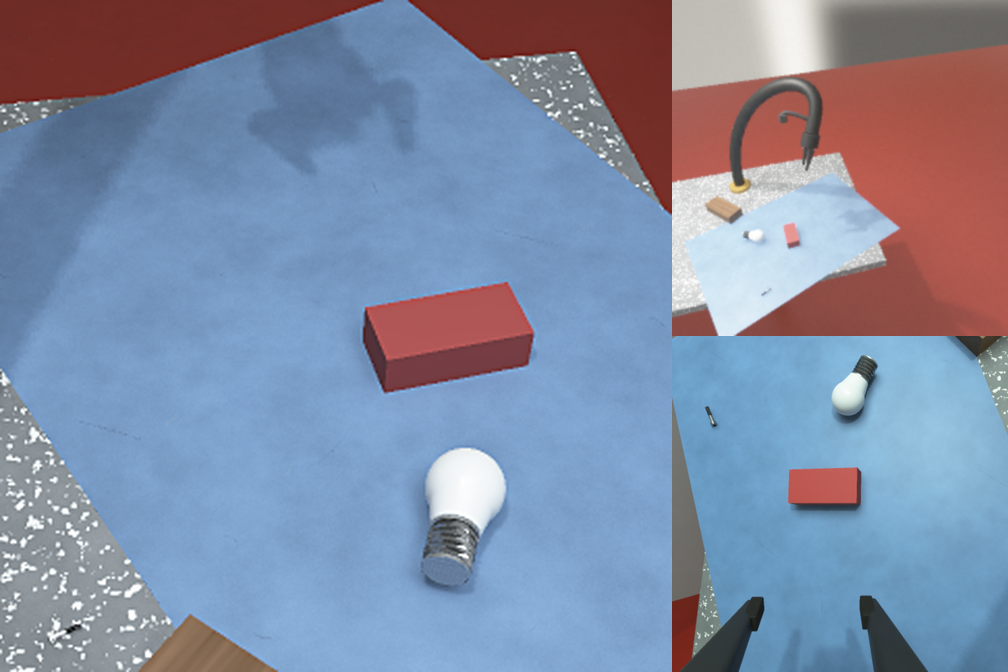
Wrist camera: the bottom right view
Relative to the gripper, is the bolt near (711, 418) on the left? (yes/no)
Yes

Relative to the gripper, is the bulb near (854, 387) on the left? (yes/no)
No

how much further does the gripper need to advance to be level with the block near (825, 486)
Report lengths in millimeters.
235 mm

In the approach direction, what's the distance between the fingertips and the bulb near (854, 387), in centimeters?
26.0 cm

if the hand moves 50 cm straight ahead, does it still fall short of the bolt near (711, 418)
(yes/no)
No

